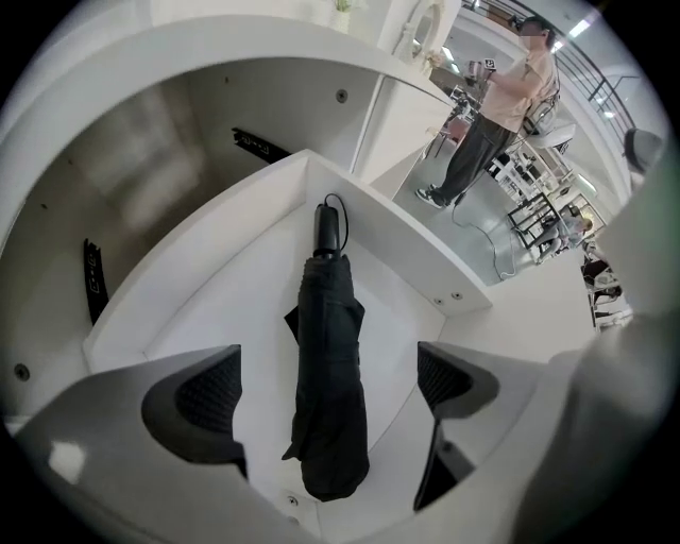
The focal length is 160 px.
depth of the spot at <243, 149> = 260 millimeters
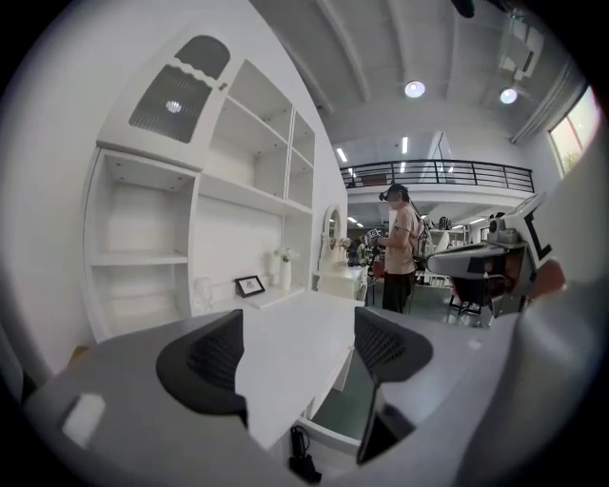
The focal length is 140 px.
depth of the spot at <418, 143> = 3966 millimeters
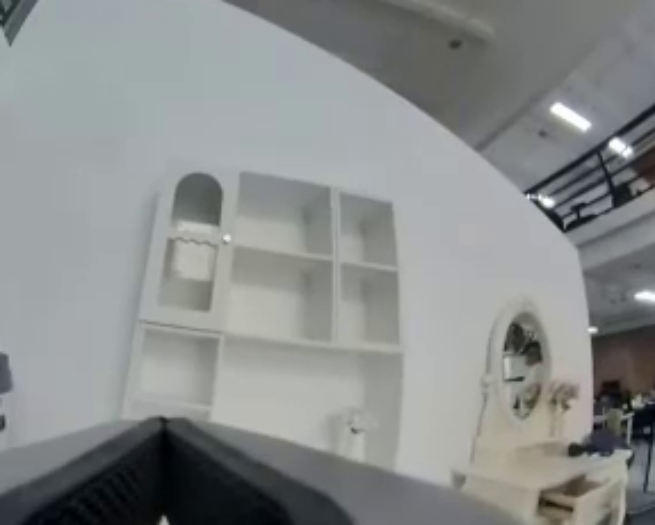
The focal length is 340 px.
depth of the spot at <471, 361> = 1845 millimeters
